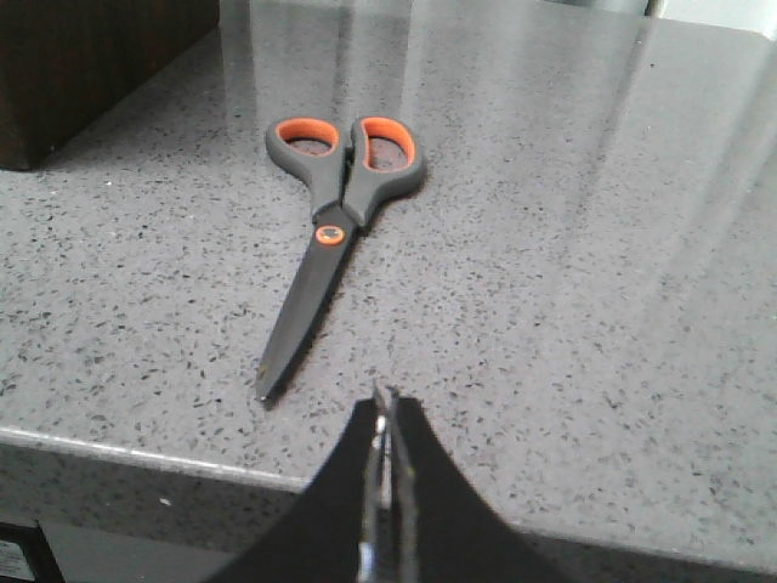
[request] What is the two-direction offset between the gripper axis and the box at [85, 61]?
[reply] left 13.3 centimeters; up 6.8 centimeters
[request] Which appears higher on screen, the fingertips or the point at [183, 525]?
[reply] the fingertips
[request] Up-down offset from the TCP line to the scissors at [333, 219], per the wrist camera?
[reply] up 1.4 centimeters
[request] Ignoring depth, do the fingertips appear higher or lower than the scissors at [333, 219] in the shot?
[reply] lower
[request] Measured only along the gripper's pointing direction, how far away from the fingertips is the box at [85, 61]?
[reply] 18.3 centimeters
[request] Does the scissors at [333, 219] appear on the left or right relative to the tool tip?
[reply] left
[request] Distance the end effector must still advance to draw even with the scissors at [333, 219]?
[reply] 11.8 centimeters
